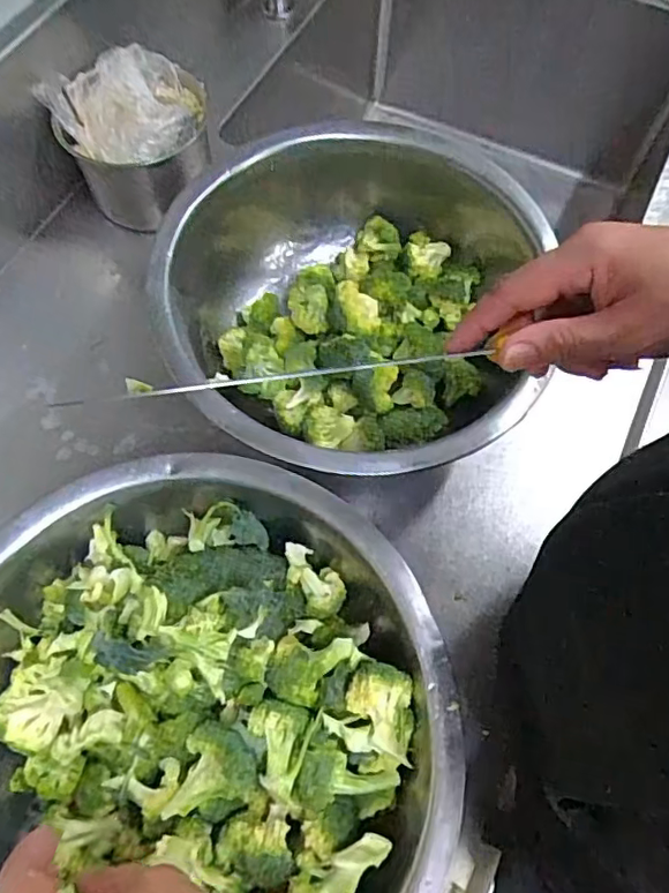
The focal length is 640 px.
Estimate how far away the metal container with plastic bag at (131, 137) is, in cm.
68.3
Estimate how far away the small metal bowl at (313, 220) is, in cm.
58.9
